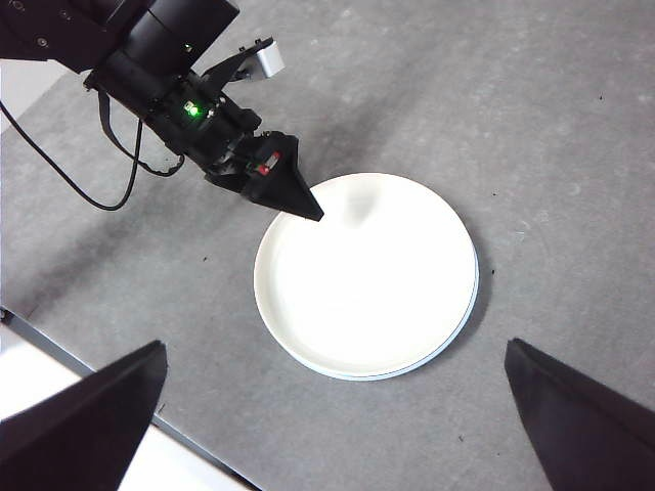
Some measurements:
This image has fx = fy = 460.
the spot at pixel (575, 65) z-depth - 52 cm
the spot at pixel (301, 167) vs the spot at pixel (501, 341) farther - The spot at pixel (301, 167)
the white plate at (365, 274) camera range - 44 cm
the spot at pixel (393, 40) depth estimate - 62 cm
nearest pick (the spot at pixel (239, 277), the spot at pixel (23, 54)) - The spot at pixel (23, 54)
the spot at pixel (396, 68) distance to camera - 59 cm
range the spot at pixel (396, 68) to the white plate at (365, 274) - 30 cm
